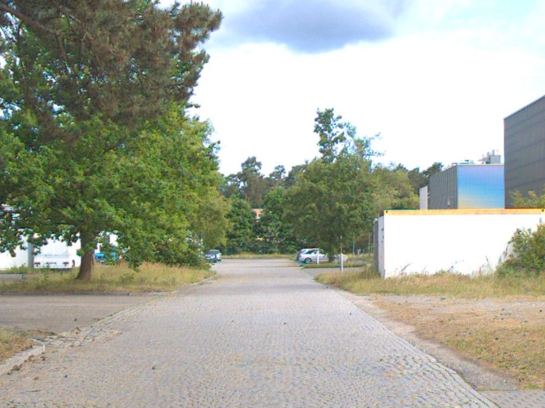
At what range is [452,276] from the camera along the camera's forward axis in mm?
35761

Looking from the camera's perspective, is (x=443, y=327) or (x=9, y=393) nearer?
(x=9, y=393)

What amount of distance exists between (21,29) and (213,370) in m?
7.59

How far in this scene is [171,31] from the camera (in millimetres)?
17744

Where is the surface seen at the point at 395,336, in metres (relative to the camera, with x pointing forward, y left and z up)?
(17.67, -2.14, -2.20)

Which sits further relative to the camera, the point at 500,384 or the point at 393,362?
the point at 393,362

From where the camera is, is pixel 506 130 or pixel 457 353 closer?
pixel 457 353

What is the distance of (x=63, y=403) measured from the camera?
10.3 meters

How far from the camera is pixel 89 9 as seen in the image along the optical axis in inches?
634

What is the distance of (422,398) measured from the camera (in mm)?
10401

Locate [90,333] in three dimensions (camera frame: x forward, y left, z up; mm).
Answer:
(18957, 3371, -2289)

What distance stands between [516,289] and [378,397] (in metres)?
20.8

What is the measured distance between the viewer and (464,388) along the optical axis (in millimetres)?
11096

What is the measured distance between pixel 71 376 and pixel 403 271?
2632 cm

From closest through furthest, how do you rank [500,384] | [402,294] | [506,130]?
[500,384] → [402,294] → [506,130]

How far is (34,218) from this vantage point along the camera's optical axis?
3675cm

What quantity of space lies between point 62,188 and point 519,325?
2634 cm

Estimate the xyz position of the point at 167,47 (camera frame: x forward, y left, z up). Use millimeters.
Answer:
(17673, 1784, 2551)

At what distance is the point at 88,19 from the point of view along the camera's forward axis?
52.4ft

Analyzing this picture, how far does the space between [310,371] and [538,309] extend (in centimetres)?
1216

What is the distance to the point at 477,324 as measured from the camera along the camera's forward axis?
20.0 metres

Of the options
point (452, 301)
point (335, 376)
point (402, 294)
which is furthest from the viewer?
point (402, 294)

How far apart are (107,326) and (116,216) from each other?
48.8 ft
